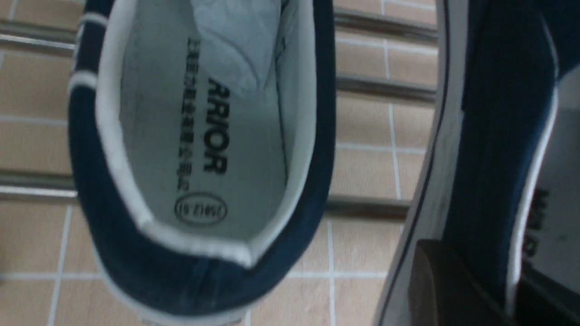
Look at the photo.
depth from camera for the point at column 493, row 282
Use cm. 9.4 centimetres
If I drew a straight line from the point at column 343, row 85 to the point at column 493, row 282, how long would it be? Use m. 0.183 metres
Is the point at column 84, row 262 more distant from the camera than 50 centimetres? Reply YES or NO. NO
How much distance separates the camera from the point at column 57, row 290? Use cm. 20.9 centimetres
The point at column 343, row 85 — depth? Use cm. 25.9 centimetres
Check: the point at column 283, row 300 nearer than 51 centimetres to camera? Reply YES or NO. YES
